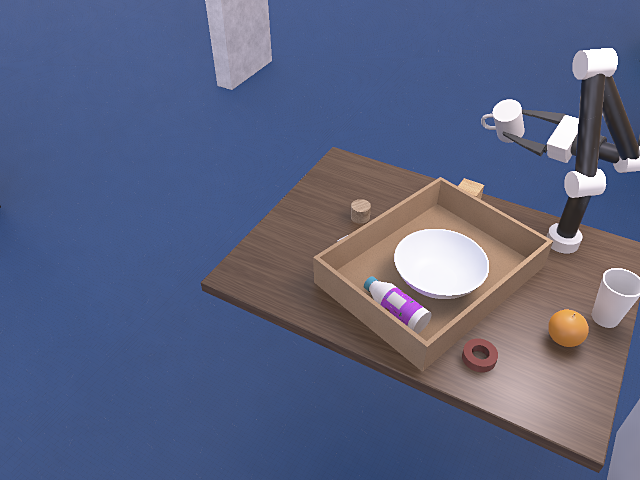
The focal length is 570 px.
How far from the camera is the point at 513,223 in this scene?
48.89 inches

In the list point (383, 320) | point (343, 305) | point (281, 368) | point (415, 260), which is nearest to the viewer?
point (383, 320)

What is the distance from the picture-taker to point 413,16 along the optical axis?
4.012 metres

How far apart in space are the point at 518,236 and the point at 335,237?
402 mm

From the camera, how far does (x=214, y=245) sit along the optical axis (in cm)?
233.3

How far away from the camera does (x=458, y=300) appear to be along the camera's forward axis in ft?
3.844

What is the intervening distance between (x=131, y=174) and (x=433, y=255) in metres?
1.861

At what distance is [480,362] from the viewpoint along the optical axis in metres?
1.042

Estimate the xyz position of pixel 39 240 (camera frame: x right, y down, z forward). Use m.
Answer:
(-1.154, 0.002, 2.364)

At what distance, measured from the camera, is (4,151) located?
2.839m

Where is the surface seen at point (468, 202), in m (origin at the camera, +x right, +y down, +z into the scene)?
(0.340, -0.086, 1.315)

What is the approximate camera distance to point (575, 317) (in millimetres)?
1059

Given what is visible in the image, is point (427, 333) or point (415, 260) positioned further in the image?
point (415, 260)

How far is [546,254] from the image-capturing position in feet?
3.967

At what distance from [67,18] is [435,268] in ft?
12.531

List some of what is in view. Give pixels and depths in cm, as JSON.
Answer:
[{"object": "bottle", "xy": [398, 304], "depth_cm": 110.3}]

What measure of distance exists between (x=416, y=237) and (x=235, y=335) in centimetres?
97.0

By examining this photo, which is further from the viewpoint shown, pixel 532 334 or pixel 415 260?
pixel 415 260
